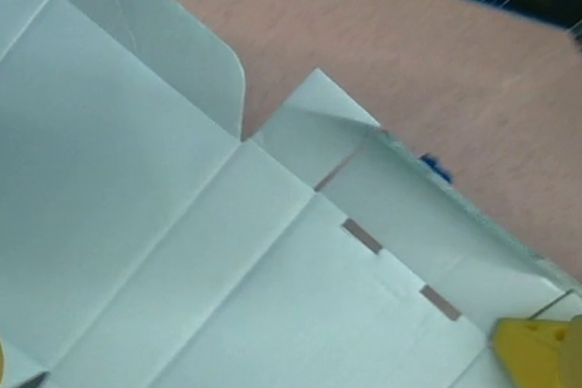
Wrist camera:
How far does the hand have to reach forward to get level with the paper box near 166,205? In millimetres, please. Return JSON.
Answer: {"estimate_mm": 137}
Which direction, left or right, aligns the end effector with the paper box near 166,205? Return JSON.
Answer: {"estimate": "left"}
